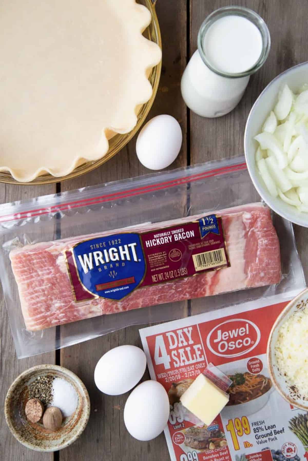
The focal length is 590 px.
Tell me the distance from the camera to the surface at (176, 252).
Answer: In camera coordinates, the surface at (176, 252) has a depth of 57.0 cm.
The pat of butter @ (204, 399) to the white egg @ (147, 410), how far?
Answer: The distance separating the pat of butter @ (204, 399) and the white egg @ (147, 410) is roughly 5.7 cm.
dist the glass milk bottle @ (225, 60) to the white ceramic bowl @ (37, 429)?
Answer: The 3D distance between the glass milk bottle @ (225, 60) and the white ceramic bowl @ (37, 429) comes to 39.5 cm.
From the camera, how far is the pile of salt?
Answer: From the lens, the pile of salt is about 58.4 cm away.
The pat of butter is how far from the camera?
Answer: Measured from the camera, the pat of butter is 56.6 cm away.
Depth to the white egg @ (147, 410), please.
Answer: Looking through the camera, the white egg @ (147, 410) is about 55.3 cm away.
